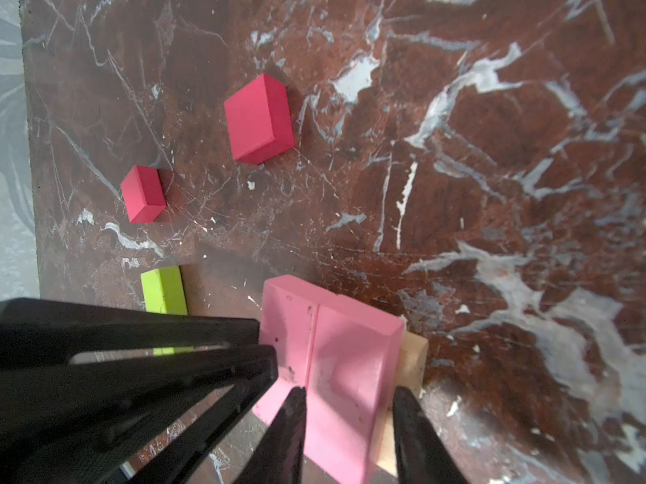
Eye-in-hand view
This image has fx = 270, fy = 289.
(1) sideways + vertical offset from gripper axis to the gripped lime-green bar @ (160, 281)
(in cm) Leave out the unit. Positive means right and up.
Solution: [-12.8, -2.1]
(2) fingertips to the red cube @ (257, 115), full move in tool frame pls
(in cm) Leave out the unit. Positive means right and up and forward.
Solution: [-4.0, 8.0, 8.0]
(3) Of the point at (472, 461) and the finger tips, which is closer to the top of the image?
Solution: The finger tips
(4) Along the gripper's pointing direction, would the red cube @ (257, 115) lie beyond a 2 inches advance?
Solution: Yes
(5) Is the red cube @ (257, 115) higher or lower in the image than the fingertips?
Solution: Higher
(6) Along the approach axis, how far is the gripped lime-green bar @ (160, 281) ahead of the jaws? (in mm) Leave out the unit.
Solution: 100
